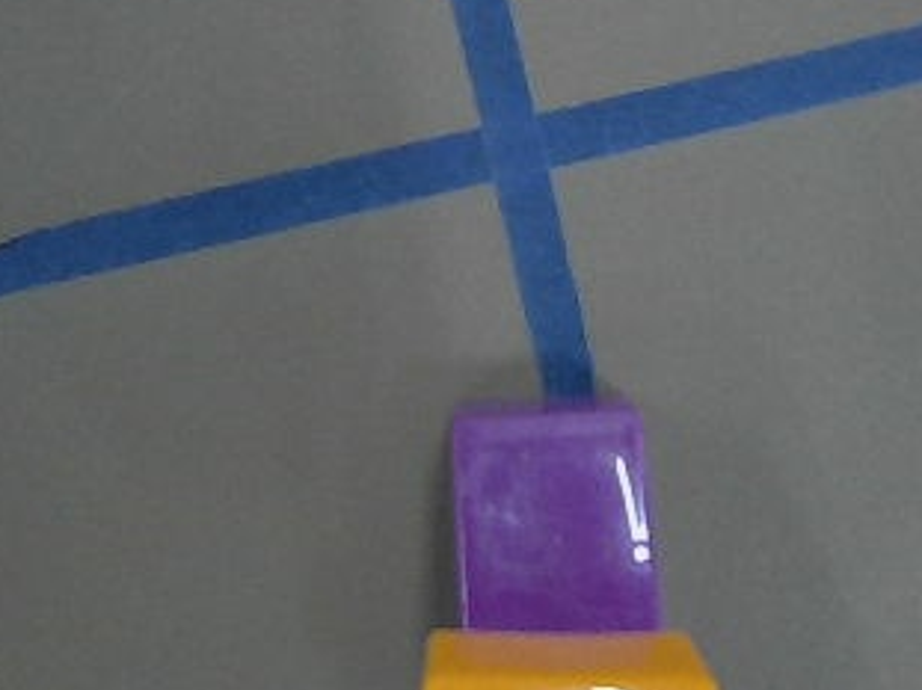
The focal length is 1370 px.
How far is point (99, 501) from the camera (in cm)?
24.4
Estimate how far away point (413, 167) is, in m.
0.243
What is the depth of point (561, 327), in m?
0.243
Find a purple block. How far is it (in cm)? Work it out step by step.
Position in the image: (549, 478)
Opposite edges: (456, 526), (648, 513)
Apparent size = √((648 - 456)² + (526 - 513)²) = 192 px
Real size ≈ 3.0 cm
Distance = focal length · real size / apparent size = 1370 · 3.0 / 192 = 21.4 cm
